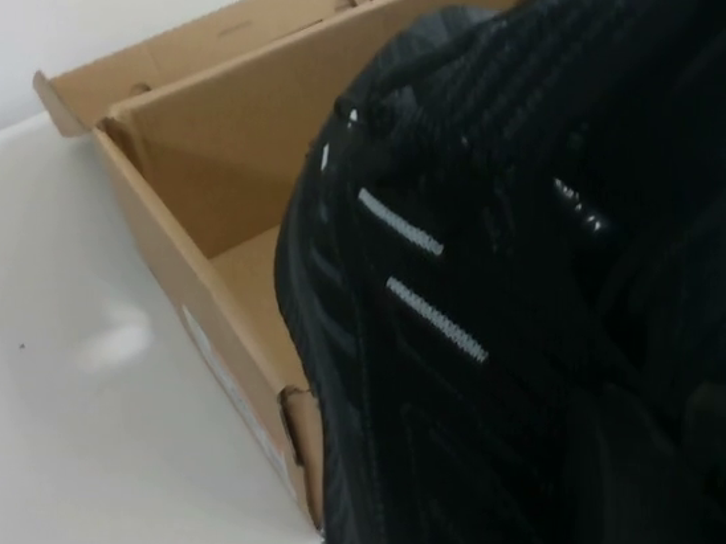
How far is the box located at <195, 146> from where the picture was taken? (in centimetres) 47.2
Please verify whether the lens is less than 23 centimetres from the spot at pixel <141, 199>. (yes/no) no
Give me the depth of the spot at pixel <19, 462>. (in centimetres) 44.5
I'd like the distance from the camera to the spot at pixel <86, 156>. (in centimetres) 61.4
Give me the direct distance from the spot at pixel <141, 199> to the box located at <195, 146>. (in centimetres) 8.9
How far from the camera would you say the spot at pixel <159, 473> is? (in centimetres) 42.9
